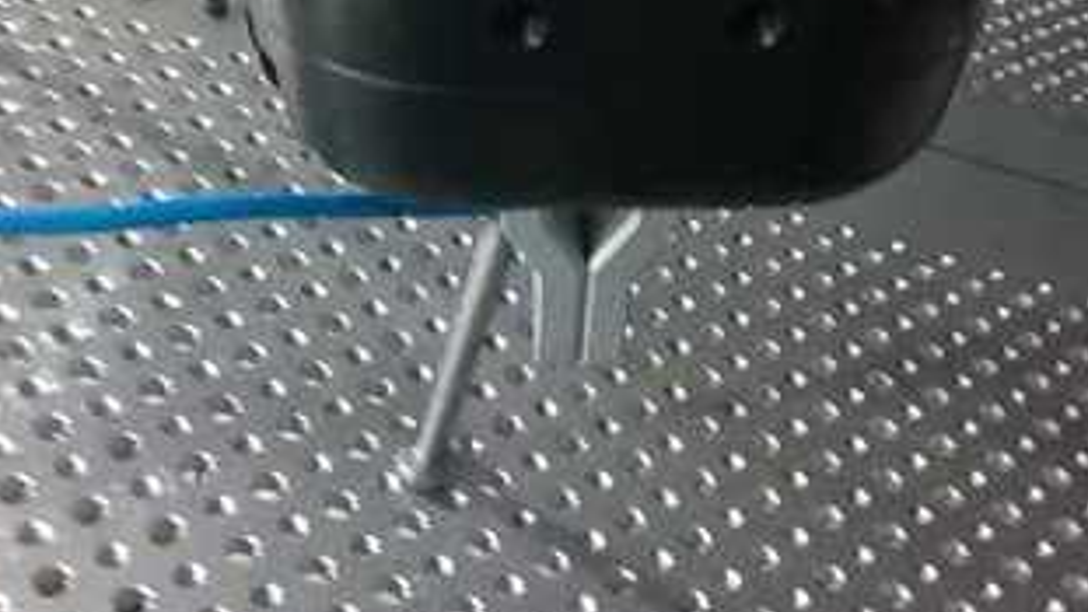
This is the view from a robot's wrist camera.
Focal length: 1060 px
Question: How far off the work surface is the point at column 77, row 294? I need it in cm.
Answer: 0.0

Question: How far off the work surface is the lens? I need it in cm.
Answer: 26.3

